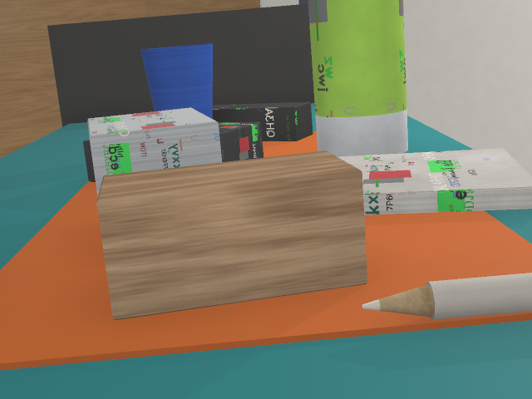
Q1. please estimate depth for the cup @ (180, 77)
A1. Around 743 mm

Q2. Along the viewing direction, how far away is point (36, 298)?
A2. Around 354 mm

Q3. For point (524, 197) and point (339, 102), which is farther from the camera?
A3. Point (339, 102)

